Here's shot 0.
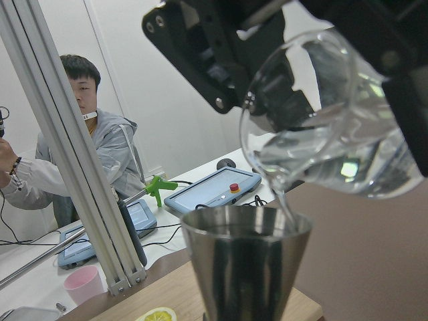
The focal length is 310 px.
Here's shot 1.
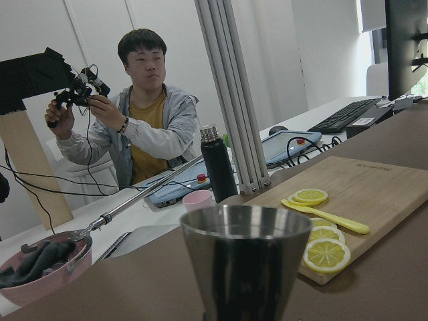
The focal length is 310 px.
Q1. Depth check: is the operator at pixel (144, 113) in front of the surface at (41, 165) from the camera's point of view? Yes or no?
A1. No.

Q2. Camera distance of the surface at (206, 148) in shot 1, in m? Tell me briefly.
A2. Around 0.840m.

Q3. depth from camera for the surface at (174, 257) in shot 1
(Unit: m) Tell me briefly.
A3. Roughly 0.520m from the viewpoint.

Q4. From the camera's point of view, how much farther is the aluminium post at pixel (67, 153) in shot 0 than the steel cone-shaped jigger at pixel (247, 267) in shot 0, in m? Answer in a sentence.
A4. The aluminium post at pixel (67, 153) in shot 0 is 0.375m farther back.

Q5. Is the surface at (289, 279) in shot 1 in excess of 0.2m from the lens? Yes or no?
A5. No.

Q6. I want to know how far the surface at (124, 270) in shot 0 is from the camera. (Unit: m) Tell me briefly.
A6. Depth: 0.557m.

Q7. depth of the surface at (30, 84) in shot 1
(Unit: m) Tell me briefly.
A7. Roughly 0.958m.

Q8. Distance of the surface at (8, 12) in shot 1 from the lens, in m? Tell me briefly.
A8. Maybe 1.963m.

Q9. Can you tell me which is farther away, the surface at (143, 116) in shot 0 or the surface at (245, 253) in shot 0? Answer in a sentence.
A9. The surface at (143, 116) in shot 0 is farther.

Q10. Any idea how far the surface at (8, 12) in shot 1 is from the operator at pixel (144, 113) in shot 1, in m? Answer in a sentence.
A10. The distance is about 1.362m.

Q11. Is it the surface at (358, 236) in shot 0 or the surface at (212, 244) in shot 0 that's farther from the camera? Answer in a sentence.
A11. It's the surface at (358, 236) in shot 0.

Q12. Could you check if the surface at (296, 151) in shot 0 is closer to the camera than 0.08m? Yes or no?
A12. No.

